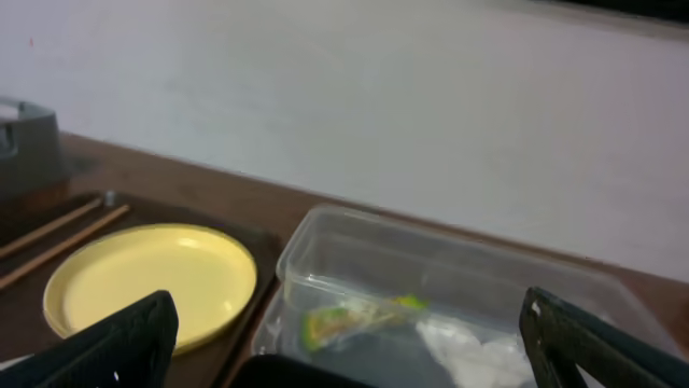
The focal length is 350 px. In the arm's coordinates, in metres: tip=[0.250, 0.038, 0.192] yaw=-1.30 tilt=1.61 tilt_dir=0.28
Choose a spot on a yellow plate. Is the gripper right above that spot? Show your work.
Yellow plate: pixel (183, 259)
Spot straight below the gripper: below the picture
Gap right in the picture ≈ -0.158 m
Gap up in the picture ≈ 0.268 m
Picture right, in the arm's axes = (cos(yaw), sin(yaw)) = (cos(-1.30), sin(-1.30)) = (0.267, -0.964)
Picture up, in the arm's axes = (-sin(yaw), cos(yaw)) = (0.964, 0.267)
Move = gap right × picture right + gap up × picture up = -0.158 × (0.267, -0.964) + 0.268 × (0.964, 0.267) = (0.216, 0.224) m
Target = tip + move = (0.250, 0.038) + (0.216, 0.224) = (0.466, 0.262) m
Length of the move = √(0.216² + 0.224²) = 0.311 m
Lined up (within 0.02 m)? 0.311 ≥ 0.02, so no
